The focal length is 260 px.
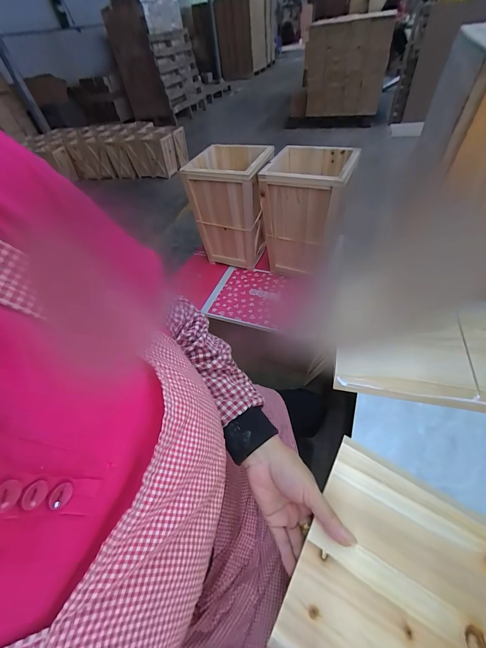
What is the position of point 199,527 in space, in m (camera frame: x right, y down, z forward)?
(-0.035, 0.164, 0.212)

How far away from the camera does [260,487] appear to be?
12.45 inches

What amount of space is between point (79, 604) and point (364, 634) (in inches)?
10.70

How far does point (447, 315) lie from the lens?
0.462m

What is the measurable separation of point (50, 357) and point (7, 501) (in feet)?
0.223

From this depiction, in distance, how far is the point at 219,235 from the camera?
1.002 metres

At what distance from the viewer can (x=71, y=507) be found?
5.79 inches

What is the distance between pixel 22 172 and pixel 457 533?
1.668 ft

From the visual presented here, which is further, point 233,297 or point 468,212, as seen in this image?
point 233,297

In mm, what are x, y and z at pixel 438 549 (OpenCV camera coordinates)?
(210, 243, 284)

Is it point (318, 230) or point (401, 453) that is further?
point (318, 230)

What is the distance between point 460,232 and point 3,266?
2.074ft

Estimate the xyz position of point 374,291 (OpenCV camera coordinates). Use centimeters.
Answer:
(37.4, -9.4, 75.2)

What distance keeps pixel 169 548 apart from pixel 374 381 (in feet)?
1.159

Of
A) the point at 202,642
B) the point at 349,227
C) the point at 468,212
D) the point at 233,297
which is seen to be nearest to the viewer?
the point at 202,642

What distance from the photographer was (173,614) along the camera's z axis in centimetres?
17.9

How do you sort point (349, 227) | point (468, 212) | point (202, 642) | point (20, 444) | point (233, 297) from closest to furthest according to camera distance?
point (20, 444) < point (202, 642) < point (468, 212) < point (349, 227) < point (233, 297)

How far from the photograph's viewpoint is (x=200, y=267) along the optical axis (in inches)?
43.71

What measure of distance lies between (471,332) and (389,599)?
0.396 meters

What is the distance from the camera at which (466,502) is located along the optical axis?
32.2cm

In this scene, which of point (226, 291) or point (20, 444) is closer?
point (20, 444)

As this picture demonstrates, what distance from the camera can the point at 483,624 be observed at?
247 mm

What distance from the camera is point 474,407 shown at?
383 millimetres
